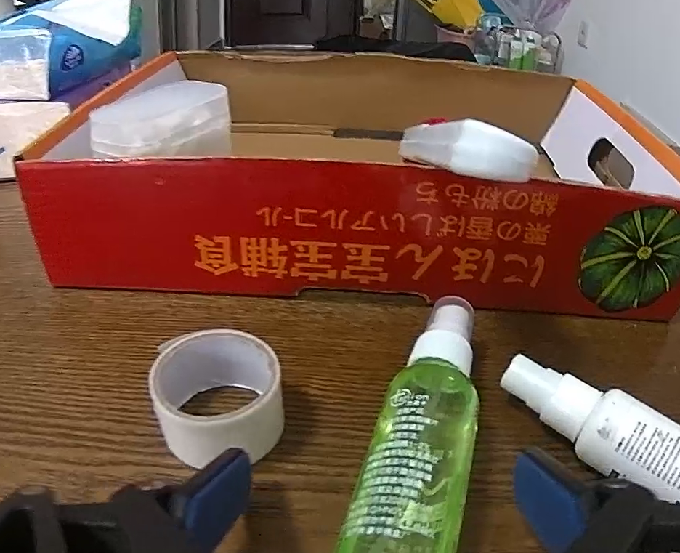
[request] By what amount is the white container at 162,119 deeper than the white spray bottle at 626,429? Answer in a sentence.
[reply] From the camera, the white container at 162,119 is more distant than the white spray bottle at 626,429 by 6.9 cm.
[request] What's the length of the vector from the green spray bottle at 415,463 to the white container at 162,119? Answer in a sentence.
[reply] A straight line from the green spray bottle at 415,463 to the white container at 162,119 would be 17.8 cm long.
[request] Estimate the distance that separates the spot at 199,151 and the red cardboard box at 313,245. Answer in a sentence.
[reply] The real-world distance between the spot at 199,151 and the red cardboard box at 313,245 is approximately 7.0 cm.
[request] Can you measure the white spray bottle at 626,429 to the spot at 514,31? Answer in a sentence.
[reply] Going straight from the white spray bottle at 626,429 to the spot at 514,31 covers 187.8 cm.
